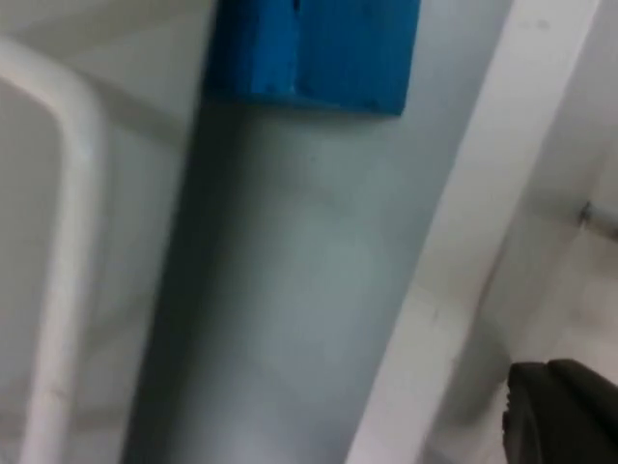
Roughly how far is the spot at 401,165 from the spot at 397,144 in the actual scene, in millimetres? Just the number.
Answer: 7
What is the distance between the camera and the spot at 335,363, in millimetres? Just the number.
Answer: 205
What's the 3D distance the spot at 335,363 to the spot at 354,147, in millimetres? Just the number.
Answer: 74
At what distance from the camera does the spot at 413,101 appear, in millimetres? Just the number.
Answer: 181
How far does the spot at 397,144 lie from the point of view of this shot, in millimetres? Just the number.
Answer: 185
How far is the spot at 590,449 from where the picture was taken, in millimetres? Just the number.
Answer: 85
How far from the camera would you say the spot at 401,165 is, in millimetres? Just the number.
Answer: 185
what is distance between the spot at 395,182 and the spot at 590,449
Report lengths in millimetres. Just the number.
Answer: 114
